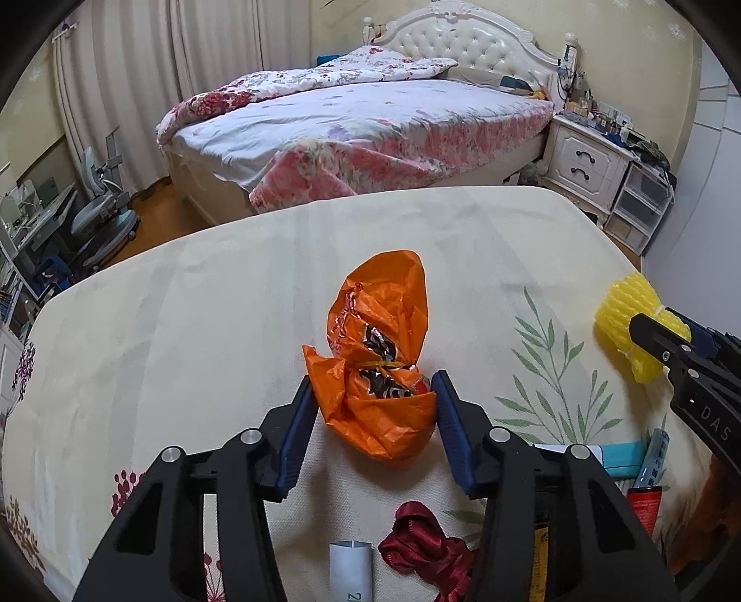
How wide does the hand have to open to take the orange plastic bag (cm)? Tell me briefly. It's about 4.5 cm across.
In this image, which is closer: the nightstand seen at (x=587, y=168) or the orange plastic bag? Tell me briefly. Closer: the orange plastic bag
